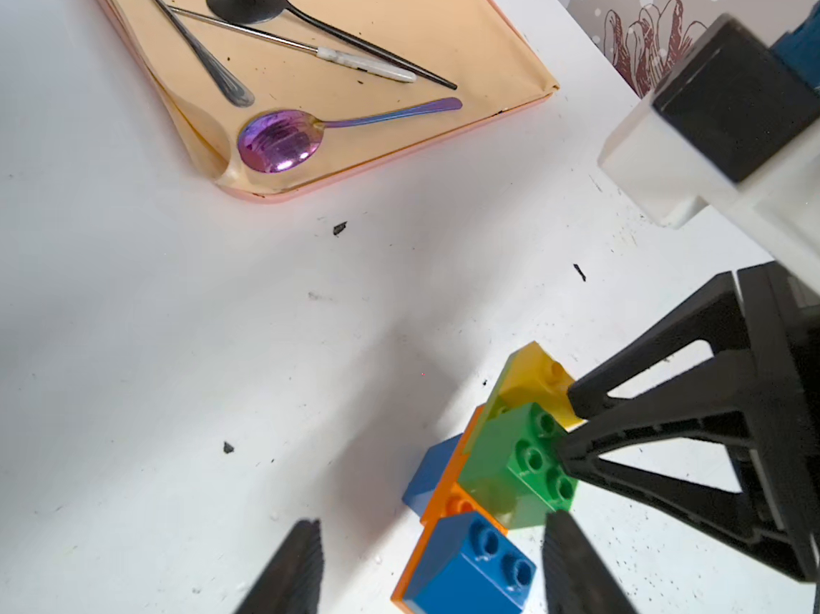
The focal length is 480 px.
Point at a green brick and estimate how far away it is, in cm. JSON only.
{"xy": [514, 477], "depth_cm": 18.4}
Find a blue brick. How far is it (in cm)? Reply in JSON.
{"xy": [471, 582], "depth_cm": 16.1}
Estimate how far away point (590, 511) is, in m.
0.308
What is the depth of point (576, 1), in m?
0.715
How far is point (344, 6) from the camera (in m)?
0.414
